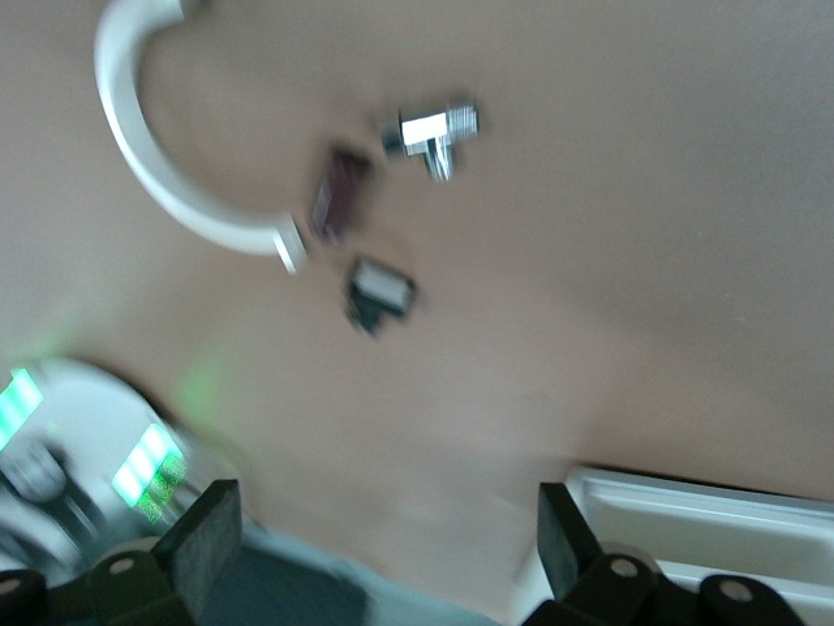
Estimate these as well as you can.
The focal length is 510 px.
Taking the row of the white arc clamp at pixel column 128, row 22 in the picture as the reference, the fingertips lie below it.
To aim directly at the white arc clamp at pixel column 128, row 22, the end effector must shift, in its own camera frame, up.
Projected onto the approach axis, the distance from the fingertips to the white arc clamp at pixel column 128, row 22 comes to 14 centimetres.
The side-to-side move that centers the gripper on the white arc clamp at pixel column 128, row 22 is 16 centimetres to the left.
